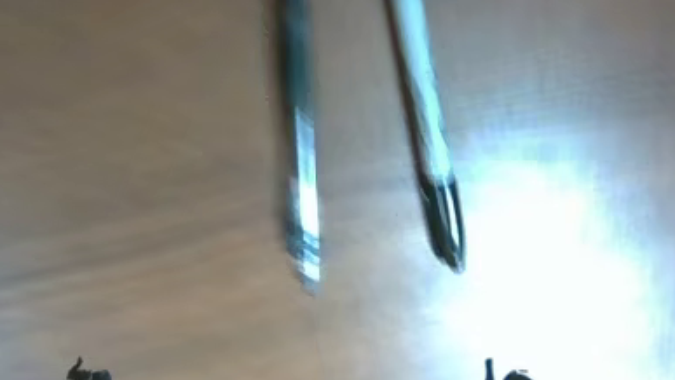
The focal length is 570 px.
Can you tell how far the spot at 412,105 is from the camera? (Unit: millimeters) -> 240 millimeters
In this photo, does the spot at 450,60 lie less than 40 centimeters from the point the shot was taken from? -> yep
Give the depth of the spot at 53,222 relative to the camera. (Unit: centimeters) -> 23.4 centimeters
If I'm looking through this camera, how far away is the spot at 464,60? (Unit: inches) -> 9.3 inches
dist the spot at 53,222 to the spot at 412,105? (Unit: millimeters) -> 160 millimeters
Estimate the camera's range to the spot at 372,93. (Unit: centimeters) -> 23.4 centimeters
